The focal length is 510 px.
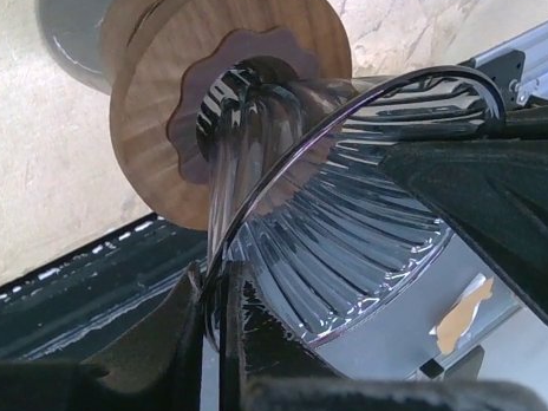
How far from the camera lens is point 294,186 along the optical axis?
186mm

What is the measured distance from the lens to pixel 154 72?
156 millimetres

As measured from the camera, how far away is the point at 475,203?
0.550ft

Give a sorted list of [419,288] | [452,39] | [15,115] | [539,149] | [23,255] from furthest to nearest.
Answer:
[419,288] > [452,39] > [23,255] > [15,115] > [539,149]

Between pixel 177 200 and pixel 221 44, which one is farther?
pixel 177 200

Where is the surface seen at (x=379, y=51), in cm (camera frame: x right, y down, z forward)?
(8.7, -12.7, 41.8)

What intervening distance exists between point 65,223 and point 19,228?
2.8 centimetres

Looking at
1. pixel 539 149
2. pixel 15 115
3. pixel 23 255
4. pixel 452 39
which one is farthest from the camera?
pixel 452 39

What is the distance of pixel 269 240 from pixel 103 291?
0.232 metres

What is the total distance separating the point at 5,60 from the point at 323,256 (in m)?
0.198

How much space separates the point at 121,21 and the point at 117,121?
1.97 inches

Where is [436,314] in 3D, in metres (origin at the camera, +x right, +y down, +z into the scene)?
(0.230, 0.155, 0.740)

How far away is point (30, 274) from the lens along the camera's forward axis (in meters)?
0.332

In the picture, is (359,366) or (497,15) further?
(359,366)

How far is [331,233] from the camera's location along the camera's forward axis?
190mm

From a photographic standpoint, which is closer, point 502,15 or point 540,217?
point 540,217

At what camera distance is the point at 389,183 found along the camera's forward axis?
0.188 metres

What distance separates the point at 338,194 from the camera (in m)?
0.189

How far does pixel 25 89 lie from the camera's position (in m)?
0.270

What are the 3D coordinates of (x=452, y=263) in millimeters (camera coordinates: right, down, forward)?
(237, 77, 689)

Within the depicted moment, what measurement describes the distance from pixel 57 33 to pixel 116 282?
18.6cm

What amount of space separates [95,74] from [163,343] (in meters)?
0.241

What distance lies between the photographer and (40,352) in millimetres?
363
